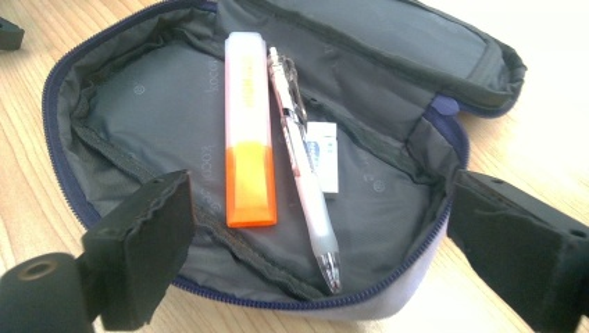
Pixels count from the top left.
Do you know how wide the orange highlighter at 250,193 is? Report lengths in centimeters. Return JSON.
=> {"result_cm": 2.4}
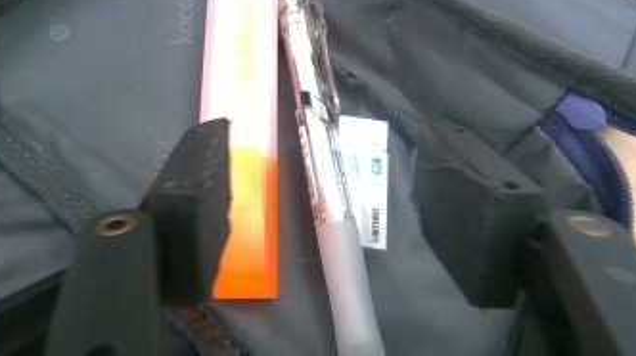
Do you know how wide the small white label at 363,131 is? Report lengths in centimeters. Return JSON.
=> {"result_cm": 1.2}
